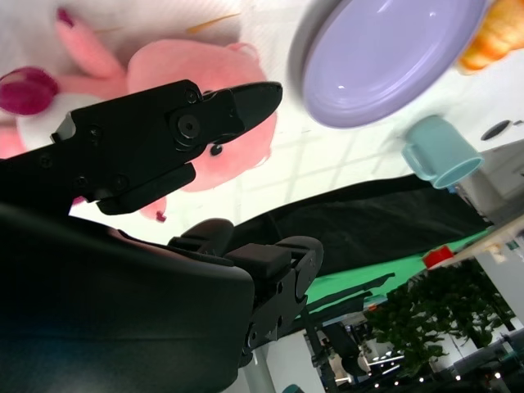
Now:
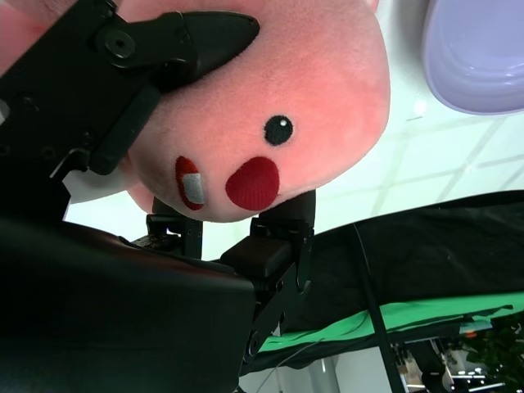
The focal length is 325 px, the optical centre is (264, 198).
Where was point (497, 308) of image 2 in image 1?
[385, 276]
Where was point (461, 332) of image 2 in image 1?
[365, 306]
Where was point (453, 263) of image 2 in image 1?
[351, 243]
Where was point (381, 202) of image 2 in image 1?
[291, 191]
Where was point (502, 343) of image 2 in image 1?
[401, 321]
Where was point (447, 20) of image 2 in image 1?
[315, 80]
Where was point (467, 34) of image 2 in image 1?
[327, 86]
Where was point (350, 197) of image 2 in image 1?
[269, 187]
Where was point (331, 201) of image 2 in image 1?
[257, 191]
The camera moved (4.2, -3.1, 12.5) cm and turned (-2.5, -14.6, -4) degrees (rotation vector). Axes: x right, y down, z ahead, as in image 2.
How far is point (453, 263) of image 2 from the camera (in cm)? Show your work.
Match in image 1: (351, 243)
Lens distortion: small
Corrected for the turn = (351, 243) rotated by (2.5, 14.6, 4) degrees = (444, 242)
Shift in y = 242 - 263 = -21 px
Pixels from centre = 242 - 198 = 44 px
Depth = (focal length * move down - pixels from centre * move ahead) / shift = (325 * (-3.1) - 44 * 12.5) / (-21) = (-1007.5 - 550) / (-21) = -1557.5 / (-21) = 74.2 cm
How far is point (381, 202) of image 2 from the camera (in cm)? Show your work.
Match in image 1: (291, 191)
Lens distortion: small
Corrected for the turn = (291, 191) rotated by (2.5, 14.6, 4) degrees = (379, 181)
Shift in y = 181 - 202 = -21 px
Pixels from centre = 181 - 198 = -17 px
Depth = (focal length * move down - pixels from centre * move ahead) / shift = (325 * (-3.1) - (-17) * 12.5) / (-21) = (-1007.5 - (-212.5)) / (-21) = -795 / (-21) = 37.9 cm
